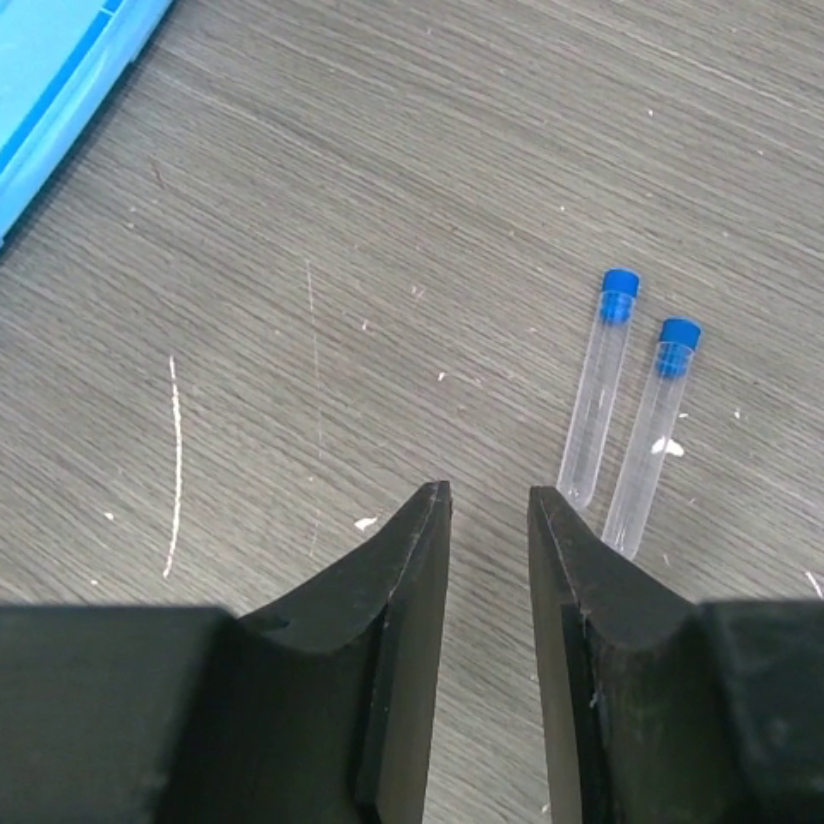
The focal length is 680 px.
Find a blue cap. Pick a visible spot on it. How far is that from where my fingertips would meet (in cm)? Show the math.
Where the fingertips would meet: pixel (487, 500), depth ≈ 14.9 cm
Blue cap: pixel (680, 335), depth ≈ 22.7 cm
Ahead = object depth − fingertip depth = 22.7 − 14.9 = 7.8 cm
Right of the fingertips ≈ 6.4 cm
Down from the fingertips ≈ -4.6 cm
Straight-line distance = √(ahead² + right² + down²) = √(7.8² + 6.4² + (-4.6)²) = 11.1 cm
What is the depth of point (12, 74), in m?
0.27
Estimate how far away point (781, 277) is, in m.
0.24
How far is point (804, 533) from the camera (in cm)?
22.3
